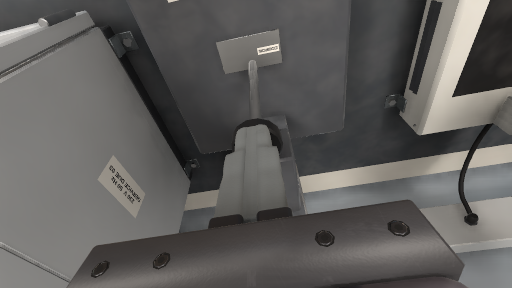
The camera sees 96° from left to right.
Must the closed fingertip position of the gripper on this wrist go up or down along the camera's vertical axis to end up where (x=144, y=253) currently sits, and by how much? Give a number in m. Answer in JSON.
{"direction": "down", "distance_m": 0.030}

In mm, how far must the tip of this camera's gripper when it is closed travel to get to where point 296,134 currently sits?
226

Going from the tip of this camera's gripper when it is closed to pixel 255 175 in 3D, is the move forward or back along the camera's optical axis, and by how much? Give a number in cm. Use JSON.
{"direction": "back", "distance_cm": 5.1}

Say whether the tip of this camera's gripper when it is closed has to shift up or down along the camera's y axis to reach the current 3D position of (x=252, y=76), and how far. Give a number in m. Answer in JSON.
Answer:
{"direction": "up", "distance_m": 0.069}

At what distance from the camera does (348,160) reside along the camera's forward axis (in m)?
0.518

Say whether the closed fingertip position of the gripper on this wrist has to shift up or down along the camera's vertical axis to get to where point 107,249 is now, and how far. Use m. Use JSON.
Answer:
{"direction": "down", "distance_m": 0.031}

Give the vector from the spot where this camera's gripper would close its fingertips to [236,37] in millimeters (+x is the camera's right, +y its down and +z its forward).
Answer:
(-23, -125, 118)

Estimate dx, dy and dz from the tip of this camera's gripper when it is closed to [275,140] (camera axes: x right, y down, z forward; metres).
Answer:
(0.013, -0.003, 0.001)

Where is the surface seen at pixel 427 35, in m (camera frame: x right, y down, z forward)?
(0.236, -0.149, 0.319)

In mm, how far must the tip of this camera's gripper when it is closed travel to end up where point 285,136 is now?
48

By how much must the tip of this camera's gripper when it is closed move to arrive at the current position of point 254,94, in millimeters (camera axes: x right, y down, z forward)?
(-1, -45, 54)

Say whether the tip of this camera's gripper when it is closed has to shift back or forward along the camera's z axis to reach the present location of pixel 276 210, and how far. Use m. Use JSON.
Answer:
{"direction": "back", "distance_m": 0.074}

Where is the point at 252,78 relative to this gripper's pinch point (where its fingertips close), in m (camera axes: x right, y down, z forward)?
(-0.003, -0.066, 0.079)

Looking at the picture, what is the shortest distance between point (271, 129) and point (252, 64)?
137 mm

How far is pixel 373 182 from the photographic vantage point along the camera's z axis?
0.574 meters

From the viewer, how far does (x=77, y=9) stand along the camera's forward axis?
31.3cm

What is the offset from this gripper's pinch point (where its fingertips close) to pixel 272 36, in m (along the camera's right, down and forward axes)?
(0.019, -0.126, 0.117)

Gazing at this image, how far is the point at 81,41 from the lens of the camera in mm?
269
